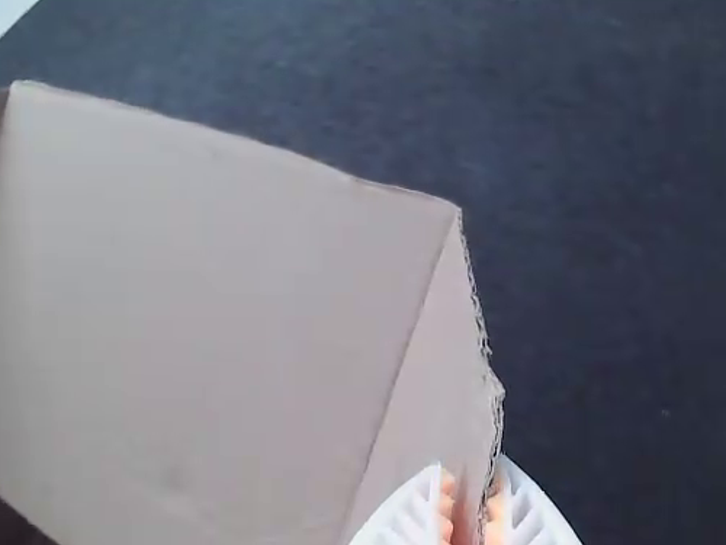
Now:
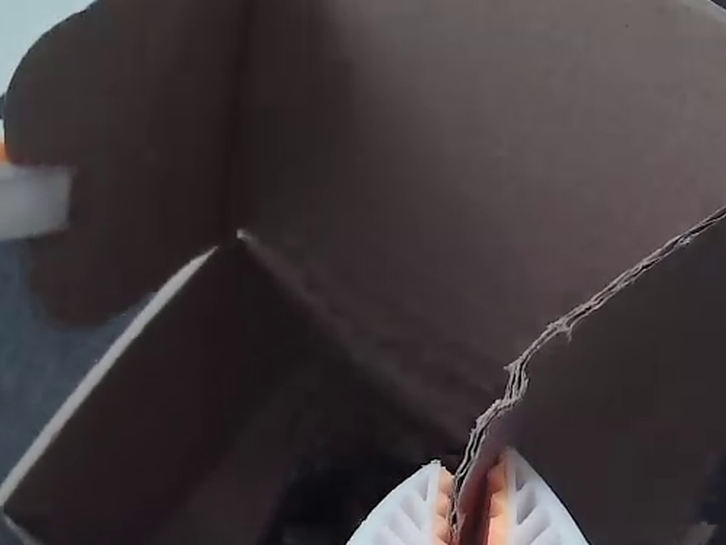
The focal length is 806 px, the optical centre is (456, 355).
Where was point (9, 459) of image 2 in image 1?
out of view
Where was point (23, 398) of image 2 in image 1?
out of view
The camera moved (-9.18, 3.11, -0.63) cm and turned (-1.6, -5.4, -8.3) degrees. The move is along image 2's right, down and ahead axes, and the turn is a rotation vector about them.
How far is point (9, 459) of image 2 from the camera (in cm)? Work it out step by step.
Match in image 1: out of view, so can't triangulate
Depth ~ 31.8 cm
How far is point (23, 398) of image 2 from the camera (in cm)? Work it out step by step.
Match in image 1: out of view, so can't triangulate
Depth ~ 33.2 cm
